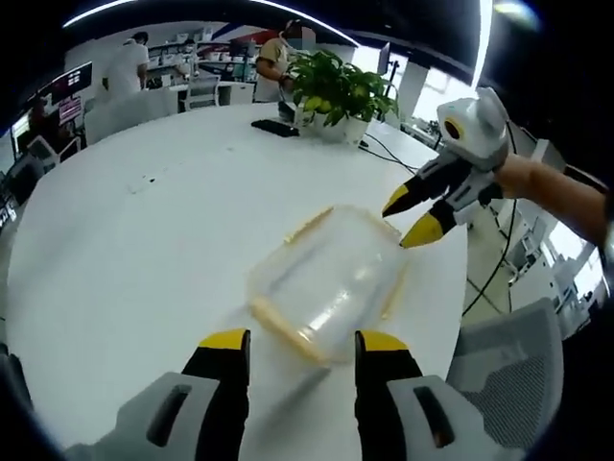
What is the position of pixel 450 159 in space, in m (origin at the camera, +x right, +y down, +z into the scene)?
(0.177, -0.093, 0.184)

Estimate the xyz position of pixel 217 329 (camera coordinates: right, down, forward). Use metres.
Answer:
(-0.086, 0.092, 0.175)

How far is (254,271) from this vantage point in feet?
0.77

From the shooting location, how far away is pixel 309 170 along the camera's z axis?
445mm

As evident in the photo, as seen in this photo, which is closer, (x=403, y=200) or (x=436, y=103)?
(x=403, y=200)

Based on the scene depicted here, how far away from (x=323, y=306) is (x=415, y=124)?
4.17 metres

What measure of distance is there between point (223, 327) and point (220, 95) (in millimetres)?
3501

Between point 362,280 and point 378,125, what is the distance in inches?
54.46

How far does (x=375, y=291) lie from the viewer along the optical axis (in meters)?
0.25

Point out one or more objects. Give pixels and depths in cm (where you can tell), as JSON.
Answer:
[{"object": "white worktop", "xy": [144, 230], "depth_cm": 22.9}, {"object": "potted plant", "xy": [338, 90], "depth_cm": 50.7}, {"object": "clear food container", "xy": [326, 283]}]

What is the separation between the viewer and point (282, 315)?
204 millimetres

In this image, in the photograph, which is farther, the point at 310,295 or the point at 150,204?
the point at 150,204

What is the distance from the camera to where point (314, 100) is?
0.50 meters

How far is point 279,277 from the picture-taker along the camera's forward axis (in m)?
0.24

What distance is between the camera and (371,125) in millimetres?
1136

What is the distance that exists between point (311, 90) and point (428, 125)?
12.148ft

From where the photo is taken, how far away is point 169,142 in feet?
1.44

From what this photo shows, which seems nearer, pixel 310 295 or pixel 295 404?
pixel 295 404
